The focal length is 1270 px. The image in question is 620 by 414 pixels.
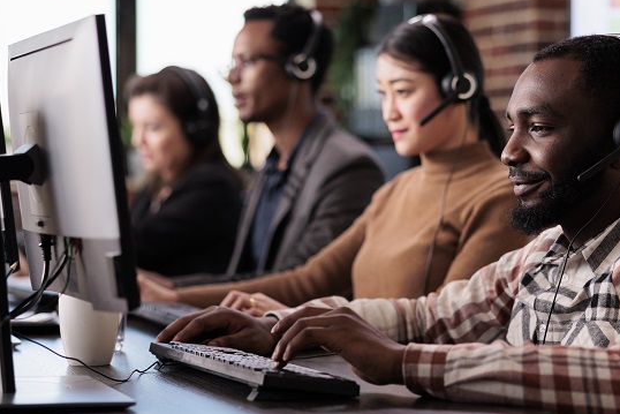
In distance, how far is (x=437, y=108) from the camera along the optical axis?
2.43 metres

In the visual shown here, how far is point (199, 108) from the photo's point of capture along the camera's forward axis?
3.50m

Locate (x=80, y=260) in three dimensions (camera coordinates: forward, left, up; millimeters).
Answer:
(1441, 262, -60)

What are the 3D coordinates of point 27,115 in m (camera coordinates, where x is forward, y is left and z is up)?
(1.56, 0.35, 0.11)

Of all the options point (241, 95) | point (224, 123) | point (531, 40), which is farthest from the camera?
point (224, 123)

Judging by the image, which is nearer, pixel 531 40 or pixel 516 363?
pixel 516 363

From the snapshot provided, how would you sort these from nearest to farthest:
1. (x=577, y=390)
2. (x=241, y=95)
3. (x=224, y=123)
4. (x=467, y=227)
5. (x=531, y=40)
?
(x=577, y=390)
(x=467, y=227)
(x=241, y=95)
(x=531, y=40)
(x=224, y=123)

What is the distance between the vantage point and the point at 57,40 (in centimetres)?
145

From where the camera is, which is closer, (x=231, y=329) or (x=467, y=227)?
(x=231, y=329)

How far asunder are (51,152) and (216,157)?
2.08m

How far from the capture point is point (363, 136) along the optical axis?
16.5ft

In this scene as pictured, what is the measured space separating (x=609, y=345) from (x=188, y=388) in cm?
50

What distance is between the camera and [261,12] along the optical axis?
315 cm

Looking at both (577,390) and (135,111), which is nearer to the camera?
(577,390)

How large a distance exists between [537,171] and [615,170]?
0.10 meters

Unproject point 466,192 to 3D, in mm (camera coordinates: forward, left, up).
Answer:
(2394, -295, 28)

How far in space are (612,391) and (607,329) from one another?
0.25 metres

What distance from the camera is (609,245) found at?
5.33 feet

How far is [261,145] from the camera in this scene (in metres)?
5.30

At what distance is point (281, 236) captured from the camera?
3.04 metres

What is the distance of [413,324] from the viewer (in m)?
1.92

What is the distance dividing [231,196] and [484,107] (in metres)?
1.07

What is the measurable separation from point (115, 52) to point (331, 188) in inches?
109
